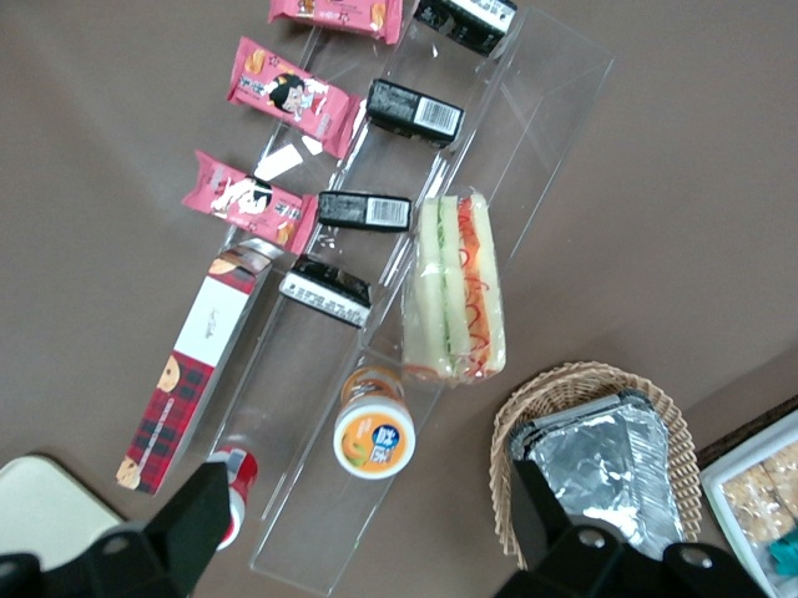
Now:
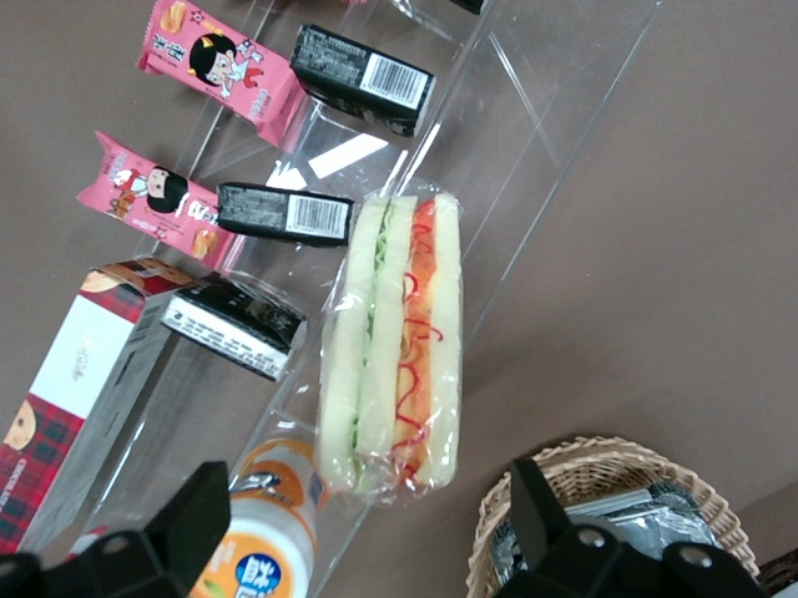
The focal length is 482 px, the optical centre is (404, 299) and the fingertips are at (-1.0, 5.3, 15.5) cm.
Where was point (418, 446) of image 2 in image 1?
[485, 349]
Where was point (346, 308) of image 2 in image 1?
[428, 273]
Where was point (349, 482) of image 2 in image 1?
[449, 370]
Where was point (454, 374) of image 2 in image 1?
[499, 309]
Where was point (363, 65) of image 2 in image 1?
[415, 105]
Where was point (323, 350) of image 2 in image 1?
[417, 300]
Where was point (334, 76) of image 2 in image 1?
[396, 114]
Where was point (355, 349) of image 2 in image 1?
[439, 298]
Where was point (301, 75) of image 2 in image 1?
[371, 113]
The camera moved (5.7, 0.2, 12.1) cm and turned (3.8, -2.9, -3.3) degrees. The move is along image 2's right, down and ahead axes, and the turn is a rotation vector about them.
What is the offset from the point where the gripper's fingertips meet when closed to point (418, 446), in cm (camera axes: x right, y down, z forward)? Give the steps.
Match in image 1: (485, 349)
Lens distortion: small
With the camera's turn undone = (485, 349) rotated by (-3.8, 2.9, 3.3) degrees = (507, 388)
Shift in x = 507 - 418 = 89 px
Pixels from centre = 507 - 404 = 103 px
Depth = (focal length × move right - pixels from centre × move ahead) / shift = (482 × 5.7 - 103 × 12.1) / 89 = (2747.4 - 1246.3) / 89 = 1501.1 / 89 = 16.9 cm
Right of the camera = (x - centre x) × depth / focal length = (418 - 404) × 16.9 / 482 = 0.5 cm
Down from the camera = (y - centre y) × depth / focal length = (446 - 299) × 16.9 / 482 = 5.2 cm
Offset = (right, down, depth) - fingertips = (0.5, 5.2, 16.9) - (-1.0, 5.3, 15.5) = (1.5, -0.1, 1.4) cm
Is that point where the fingertips would close? maybe
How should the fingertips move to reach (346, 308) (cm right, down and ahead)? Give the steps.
Match in image 1: (428, 273)
Lens distortion: small
With the camera's turn undone = (428, 273) rotated by (-3.8, 2.9, 3.3) degrees = (453, 307)
Shift in x = 453 - 346 = 107 px
Pixels from centre = 453 - 404 = 49 px
Depth = (focal length × move right - pixels from centre × move ahead) / shift = (482 × 5.7 - 49 × 12.1) / 107 = (2747.4 - 592.9) / 107 = 2154.5 / 107 = 20.1 cm
Right of the camera = (x - centre x) × depth / focal length = (346 - 404) × 20.1 / 482 = -2.4 cm
Down from the camera = (y - centre y) × depth / focal length = (308 - 299) × 20.1 / 482 = 0.4 cm
Offset = (right, down, depth) - fingertips = (-2.4, 0.4, 20.1) - (-1.0, 5.3, 15.5) = (-1.4, -4.9, 4.6) cm
Is that point where the fingertips would close? no
